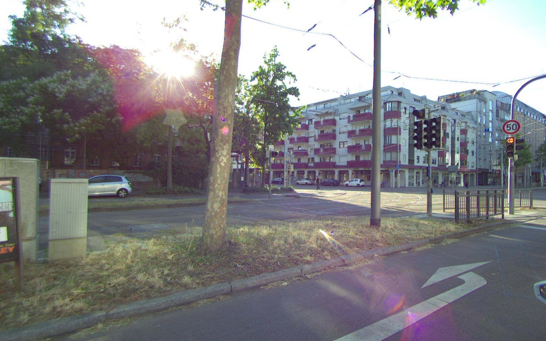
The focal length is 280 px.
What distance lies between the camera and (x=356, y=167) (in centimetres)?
5368

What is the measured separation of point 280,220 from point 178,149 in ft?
134

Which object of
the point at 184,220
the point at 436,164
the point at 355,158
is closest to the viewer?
the point at 184,220

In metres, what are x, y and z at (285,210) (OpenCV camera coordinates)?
(0.54, 1.68, 12.17)

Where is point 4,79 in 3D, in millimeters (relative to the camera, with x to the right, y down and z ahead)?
(-17989, -5850, 19006)

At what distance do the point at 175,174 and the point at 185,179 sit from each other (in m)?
1.10

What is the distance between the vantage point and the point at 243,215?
35.3ft

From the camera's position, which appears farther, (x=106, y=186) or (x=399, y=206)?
(x=106, y=186)

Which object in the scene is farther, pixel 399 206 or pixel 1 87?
pixel 1 87

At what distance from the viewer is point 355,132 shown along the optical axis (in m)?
52.1

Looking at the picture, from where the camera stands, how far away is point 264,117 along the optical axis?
92.0ft

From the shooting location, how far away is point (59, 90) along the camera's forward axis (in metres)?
19.2

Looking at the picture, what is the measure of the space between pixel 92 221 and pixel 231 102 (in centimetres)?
717

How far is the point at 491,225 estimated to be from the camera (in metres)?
8.24

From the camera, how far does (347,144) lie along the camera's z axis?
53168 millimetres

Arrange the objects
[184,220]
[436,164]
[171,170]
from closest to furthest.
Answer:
[184,220] < [171,170] < [436,164]

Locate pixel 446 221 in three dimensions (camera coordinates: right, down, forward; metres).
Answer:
(4.79, 1.36, 7.75)

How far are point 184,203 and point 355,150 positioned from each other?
149 ft

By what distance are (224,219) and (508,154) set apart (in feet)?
200

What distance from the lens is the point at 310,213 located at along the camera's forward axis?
36.6 feet

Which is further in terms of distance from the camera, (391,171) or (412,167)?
(412,167)

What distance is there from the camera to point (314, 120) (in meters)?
59.2

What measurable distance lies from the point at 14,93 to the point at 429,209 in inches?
1033
